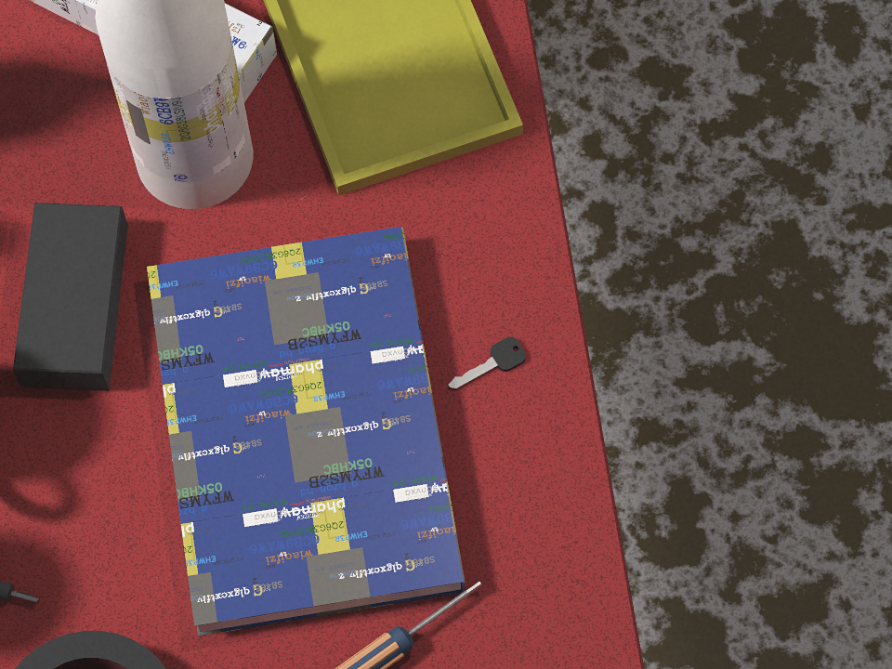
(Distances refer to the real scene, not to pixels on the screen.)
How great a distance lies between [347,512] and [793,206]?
1.156 metres

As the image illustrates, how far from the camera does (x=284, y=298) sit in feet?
5.574

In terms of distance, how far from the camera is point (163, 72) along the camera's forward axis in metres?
1.582

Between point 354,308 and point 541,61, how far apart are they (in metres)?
1.118

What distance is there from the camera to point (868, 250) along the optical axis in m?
2.679

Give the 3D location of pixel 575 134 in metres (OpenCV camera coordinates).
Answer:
(0.130, -0.201, 2.737)

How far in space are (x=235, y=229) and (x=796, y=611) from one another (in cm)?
97.3

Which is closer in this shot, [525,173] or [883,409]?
[525,173]

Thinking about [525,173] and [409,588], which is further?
[525,173]

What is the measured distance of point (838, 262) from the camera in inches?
105.30

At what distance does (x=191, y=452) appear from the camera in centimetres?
166.0

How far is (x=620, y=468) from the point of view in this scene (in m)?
2.595

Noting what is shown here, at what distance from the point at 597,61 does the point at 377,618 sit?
123.2 cm

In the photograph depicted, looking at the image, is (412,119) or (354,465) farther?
(412,119)

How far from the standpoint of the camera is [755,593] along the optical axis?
2543 mm

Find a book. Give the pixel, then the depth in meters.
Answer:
(303, 432), 1.663 meters

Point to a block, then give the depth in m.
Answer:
[71, 296], 1.693 m

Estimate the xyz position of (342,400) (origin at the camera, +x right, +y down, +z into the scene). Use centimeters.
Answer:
(-6.4, 4.1, 167.1)

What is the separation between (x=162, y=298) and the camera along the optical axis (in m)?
1.701
